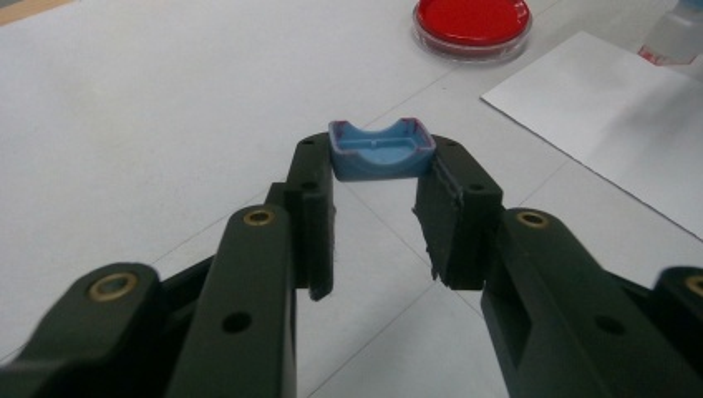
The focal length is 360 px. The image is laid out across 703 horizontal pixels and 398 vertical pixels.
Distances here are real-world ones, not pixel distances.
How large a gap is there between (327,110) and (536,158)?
12.0 cm

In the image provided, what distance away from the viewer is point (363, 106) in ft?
0.716

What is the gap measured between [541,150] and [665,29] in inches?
2.89

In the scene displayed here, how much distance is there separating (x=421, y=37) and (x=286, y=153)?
0.126 meters

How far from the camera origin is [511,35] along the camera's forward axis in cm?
22.9

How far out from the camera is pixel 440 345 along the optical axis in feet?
0.457

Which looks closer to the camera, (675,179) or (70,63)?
(675,179)

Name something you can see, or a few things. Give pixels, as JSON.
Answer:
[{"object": "small blue cap", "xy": [382, 153]}]

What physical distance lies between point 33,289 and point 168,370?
0.486 ft

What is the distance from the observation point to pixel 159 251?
0.553 feet

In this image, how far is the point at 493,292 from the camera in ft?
0.271

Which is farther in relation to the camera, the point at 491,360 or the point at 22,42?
the point at 22,42

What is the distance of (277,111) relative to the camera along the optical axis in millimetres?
220

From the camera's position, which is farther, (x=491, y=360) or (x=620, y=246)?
(x=620, y=246)

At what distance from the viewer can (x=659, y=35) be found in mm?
169

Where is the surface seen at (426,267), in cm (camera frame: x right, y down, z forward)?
(3.4, 3.1, 15.8)

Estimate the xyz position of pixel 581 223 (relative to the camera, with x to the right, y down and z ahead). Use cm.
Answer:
(10.8, 1.2, 16.6)

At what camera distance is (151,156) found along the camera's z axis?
20.3 centimetres
